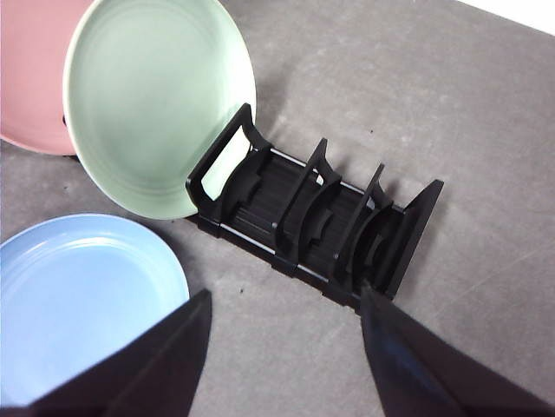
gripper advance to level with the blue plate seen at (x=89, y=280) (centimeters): 20
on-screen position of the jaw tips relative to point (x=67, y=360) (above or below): above
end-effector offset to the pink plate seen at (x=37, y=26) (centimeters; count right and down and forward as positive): (-24, -10, 31)
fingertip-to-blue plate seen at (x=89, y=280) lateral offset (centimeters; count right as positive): -17
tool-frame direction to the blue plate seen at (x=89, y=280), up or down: down
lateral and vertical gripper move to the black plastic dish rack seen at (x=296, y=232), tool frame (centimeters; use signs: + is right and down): (1, 7)
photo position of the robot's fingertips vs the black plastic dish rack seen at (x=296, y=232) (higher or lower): lower
